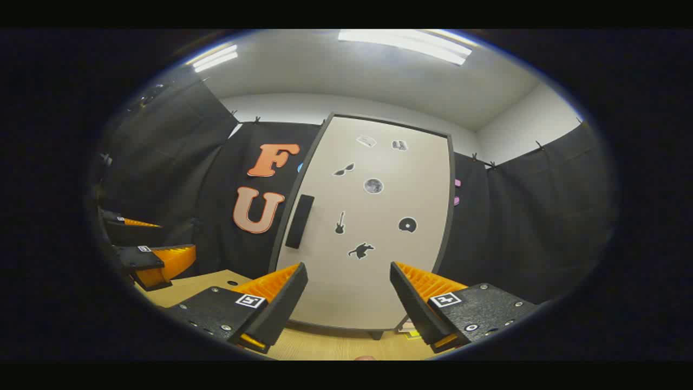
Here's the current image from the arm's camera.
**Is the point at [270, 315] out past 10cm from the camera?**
no

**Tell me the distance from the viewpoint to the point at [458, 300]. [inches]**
around 2.2in

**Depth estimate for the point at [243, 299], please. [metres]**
around 0.063m

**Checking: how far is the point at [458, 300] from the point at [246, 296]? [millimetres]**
around 122mm

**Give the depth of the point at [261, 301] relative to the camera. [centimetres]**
around 6.6cm

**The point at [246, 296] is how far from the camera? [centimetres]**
around 6.7cm

